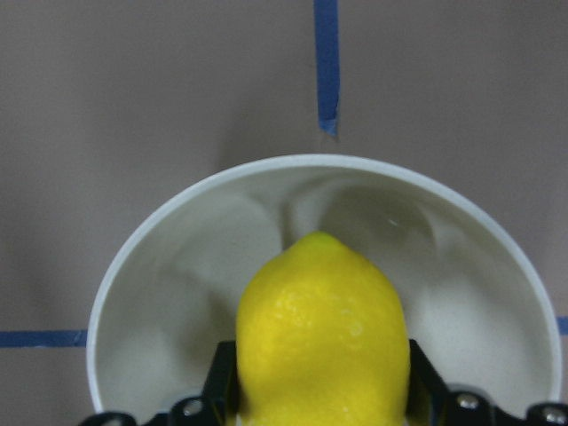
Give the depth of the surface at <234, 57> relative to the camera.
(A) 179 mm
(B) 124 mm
(A)
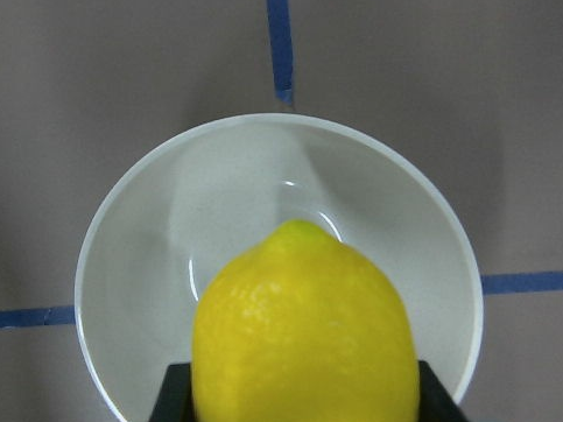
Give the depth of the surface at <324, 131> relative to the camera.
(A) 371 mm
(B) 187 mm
(B)
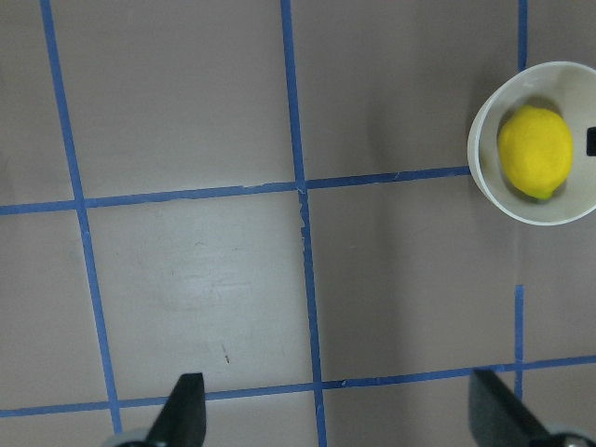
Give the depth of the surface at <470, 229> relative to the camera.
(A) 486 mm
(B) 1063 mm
(A)
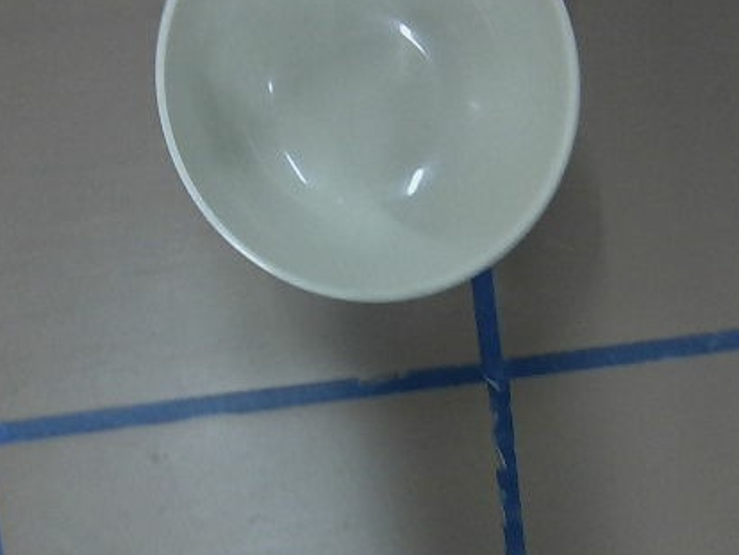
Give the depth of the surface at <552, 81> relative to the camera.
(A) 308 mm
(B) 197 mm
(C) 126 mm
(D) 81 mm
(A)
